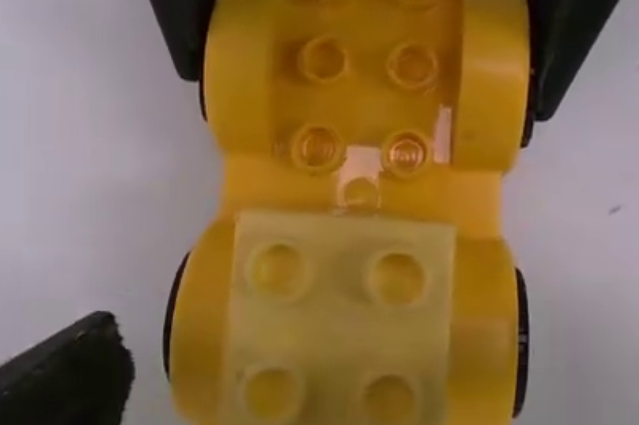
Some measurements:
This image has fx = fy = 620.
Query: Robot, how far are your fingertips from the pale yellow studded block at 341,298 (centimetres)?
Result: about 1.3 centimetres
